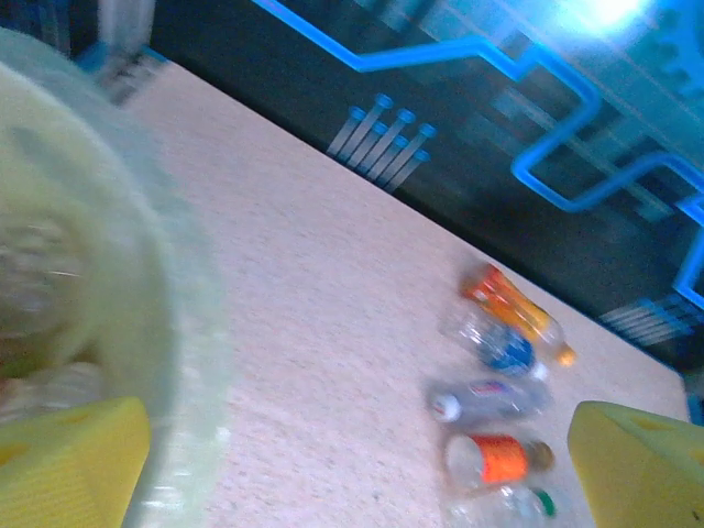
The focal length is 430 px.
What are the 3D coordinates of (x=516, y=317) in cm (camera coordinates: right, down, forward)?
(24.3, 8.0, 63.0)

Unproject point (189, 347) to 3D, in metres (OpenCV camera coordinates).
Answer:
(-0.057, 0.030, 0.151)

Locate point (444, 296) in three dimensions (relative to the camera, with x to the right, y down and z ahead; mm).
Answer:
(141, 50, 649)

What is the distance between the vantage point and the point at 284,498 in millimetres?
420

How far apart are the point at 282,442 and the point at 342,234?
11.19 inches

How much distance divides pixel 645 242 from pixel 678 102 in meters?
0.240

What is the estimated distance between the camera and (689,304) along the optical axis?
2.412 ft

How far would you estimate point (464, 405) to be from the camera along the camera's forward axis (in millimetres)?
519

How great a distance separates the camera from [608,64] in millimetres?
474

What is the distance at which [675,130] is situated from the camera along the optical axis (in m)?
0.513

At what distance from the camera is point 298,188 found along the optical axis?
0.603 m

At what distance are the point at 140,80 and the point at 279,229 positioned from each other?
0.891 ft

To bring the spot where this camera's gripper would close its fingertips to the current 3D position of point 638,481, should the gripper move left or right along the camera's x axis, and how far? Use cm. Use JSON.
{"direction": "right", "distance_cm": 4.7}

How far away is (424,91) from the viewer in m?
0.554

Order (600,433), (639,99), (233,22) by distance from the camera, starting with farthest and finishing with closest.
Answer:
(233,22) > (639,99) > (600,433)

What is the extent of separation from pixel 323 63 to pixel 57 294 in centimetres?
44.9

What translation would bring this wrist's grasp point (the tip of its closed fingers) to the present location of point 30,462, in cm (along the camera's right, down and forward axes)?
(-5.0, -0.4, -2.9)

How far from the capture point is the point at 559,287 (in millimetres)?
786

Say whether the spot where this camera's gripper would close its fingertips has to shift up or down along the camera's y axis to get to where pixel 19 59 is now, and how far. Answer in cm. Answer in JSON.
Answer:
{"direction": "up", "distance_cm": 11.5}

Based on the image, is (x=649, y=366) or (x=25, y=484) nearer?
(x=25, y=484)

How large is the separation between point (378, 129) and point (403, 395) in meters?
0.368

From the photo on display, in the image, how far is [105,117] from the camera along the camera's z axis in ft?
0.577

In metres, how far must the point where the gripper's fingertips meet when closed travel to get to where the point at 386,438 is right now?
0.444

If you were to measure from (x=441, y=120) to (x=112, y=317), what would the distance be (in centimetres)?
49.9

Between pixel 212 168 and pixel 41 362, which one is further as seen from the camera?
pixel 212 168

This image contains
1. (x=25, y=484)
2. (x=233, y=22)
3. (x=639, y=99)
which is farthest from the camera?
(x=233, y=22)

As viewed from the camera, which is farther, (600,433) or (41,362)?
(41,362)
